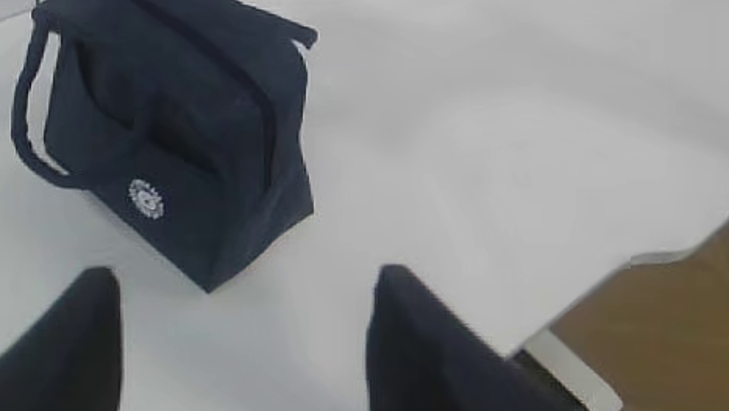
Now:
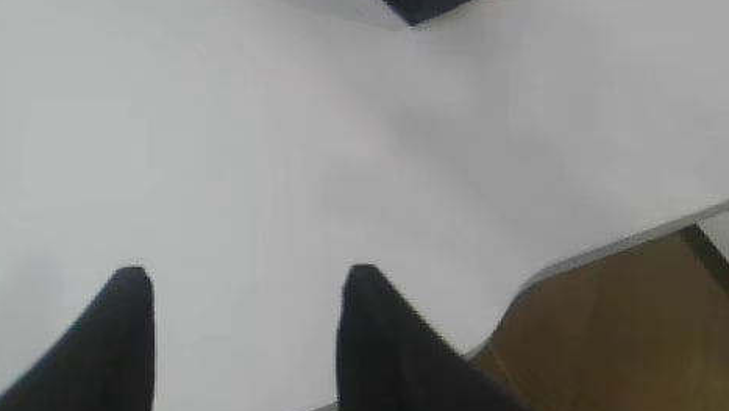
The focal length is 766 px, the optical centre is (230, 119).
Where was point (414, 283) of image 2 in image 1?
out of view
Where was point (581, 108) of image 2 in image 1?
[345, 341]
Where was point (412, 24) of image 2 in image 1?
[208, 291]
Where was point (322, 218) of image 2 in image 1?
out of view
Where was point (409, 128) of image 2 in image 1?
[222, 392]
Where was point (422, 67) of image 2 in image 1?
[223, 330]
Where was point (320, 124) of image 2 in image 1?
[151, 405]
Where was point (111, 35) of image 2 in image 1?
out of view
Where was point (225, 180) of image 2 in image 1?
out of view
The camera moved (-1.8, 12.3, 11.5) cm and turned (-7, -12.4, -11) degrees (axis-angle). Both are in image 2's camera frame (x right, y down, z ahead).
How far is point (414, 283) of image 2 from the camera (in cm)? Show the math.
Same point in image 1: out of view, so can't triangulate
Depth ≈ 36.6 cm
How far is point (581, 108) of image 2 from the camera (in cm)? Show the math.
Same point in image 1: (345, 341)
Lens distortion: small
Corrected for the turn = (345, 341) rotated by (7, 12.4, 11) degrees = (478, 286)
Shift in y = 286 − 108 = 178 px
Pixels from centre = 286 − 119 = 167 px
Depth = (focal length × move down − pixels from centre × move ahead) ÷ shift = (766 × 12.3 − 167 × 11.5) ÷ 178 = (9421.8 − 1920.5) ÷ 178 = 7501.3 ÷ 178 = 42.1 cm
